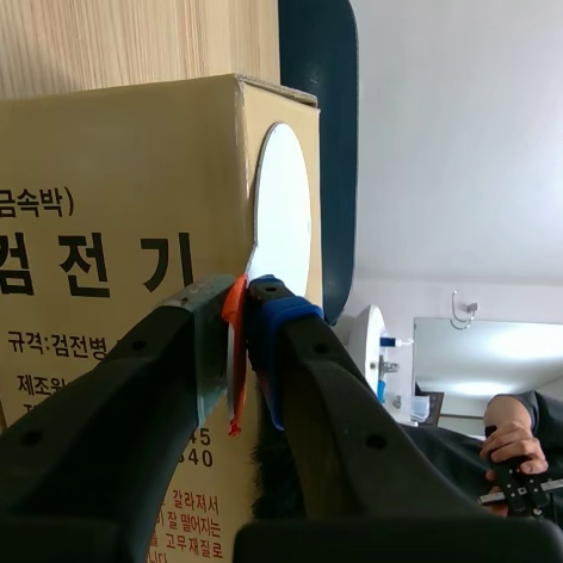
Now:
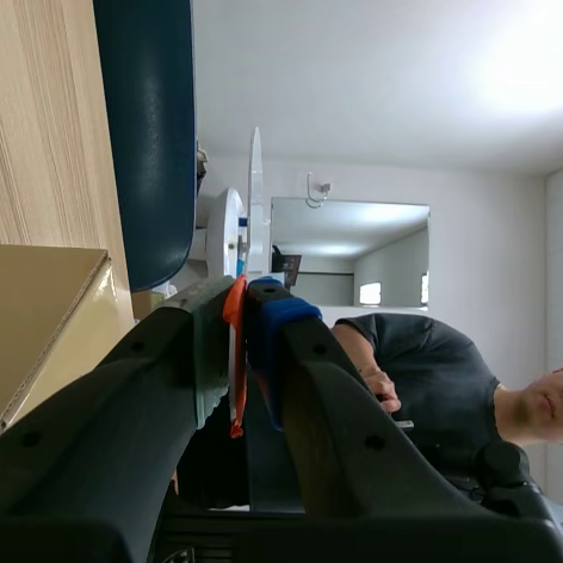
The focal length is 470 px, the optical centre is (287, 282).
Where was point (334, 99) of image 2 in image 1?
[480, 213]
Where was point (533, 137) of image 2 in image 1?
out of view
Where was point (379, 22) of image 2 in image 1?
[525, 130]
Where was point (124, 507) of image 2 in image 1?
on the gripper
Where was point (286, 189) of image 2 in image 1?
[430, 309]
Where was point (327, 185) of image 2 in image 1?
[474, 305]
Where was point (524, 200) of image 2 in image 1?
out of view
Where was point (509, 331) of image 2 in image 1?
out of view
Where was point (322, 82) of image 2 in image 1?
[467, 196]
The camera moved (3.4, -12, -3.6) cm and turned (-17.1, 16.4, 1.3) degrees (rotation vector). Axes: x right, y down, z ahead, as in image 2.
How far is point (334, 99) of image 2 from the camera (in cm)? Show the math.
In image 1: (480, 213)
Lens distortion: small
With the camera's turn undone = (480, 213) rotated by (17.1, -16.4, -1.3) degrees = (342, 66)
Disparity in y = 66 − 99 = -33 px
Pixels from centre = 66 − 282 = -216 px
Depth = (focal length × move down − pixels from centre × move ahead) / disparity = (470 × (-12) − (-216) × (-3.6)) / (-33) = (-5640 − 777.6) / (-33) = -6417.6 / (-33) = 194.5 cm
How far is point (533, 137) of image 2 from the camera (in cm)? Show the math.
In image 1: out of view, so can't triangulate
Estimated depth ≈ 222.5 cm
